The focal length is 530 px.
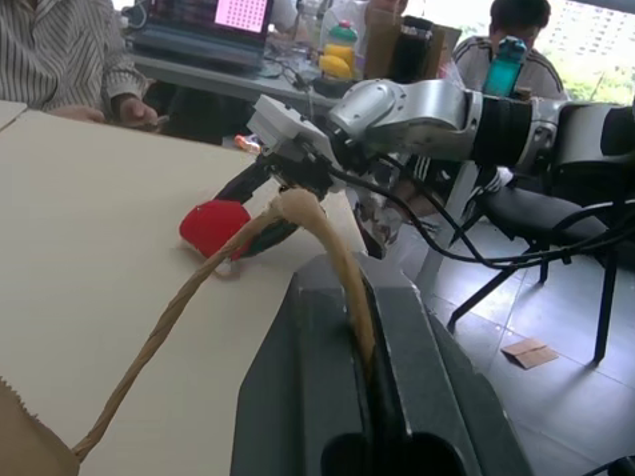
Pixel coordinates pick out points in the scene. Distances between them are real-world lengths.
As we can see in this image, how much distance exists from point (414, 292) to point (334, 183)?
39.7 cm

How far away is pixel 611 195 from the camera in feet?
1.392

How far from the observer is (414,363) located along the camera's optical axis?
0.209 ft

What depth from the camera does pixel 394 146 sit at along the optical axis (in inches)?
18.21

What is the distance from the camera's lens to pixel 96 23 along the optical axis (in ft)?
3.007

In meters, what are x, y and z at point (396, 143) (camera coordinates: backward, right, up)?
(-0.461, 0.067, 0.082)

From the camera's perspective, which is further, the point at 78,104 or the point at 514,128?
the point at 78,104

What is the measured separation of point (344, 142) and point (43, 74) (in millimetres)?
657

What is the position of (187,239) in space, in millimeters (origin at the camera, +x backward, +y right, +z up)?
(-448, -113, -2)

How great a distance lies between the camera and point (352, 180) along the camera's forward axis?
0.461m

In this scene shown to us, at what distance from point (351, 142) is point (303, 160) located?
44mm

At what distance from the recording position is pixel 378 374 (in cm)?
6.4

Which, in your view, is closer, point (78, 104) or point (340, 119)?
point (340, 119)

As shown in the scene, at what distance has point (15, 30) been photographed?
0.816 metres

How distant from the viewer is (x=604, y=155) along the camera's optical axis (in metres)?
0.406

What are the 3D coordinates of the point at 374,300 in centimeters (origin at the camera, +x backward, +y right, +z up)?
(-7.2, 0.7, -0.9)

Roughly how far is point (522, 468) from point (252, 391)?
0.032 metres

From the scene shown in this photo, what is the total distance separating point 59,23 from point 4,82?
0.137 meters

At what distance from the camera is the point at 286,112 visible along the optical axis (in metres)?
0.448

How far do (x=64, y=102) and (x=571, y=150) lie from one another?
2.696 ft
